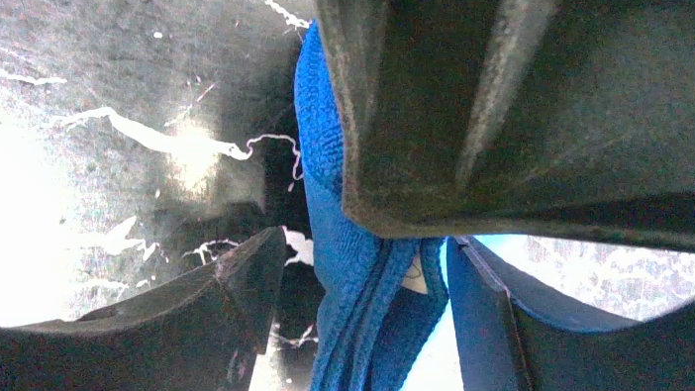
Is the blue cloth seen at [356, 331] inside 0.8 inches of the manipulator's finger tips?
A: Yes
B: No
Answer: B
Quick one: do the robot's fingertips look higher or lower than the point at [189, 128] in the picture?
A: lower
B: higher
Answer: A
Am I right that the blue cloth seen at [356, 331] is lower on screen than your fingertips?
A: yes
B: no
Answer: A
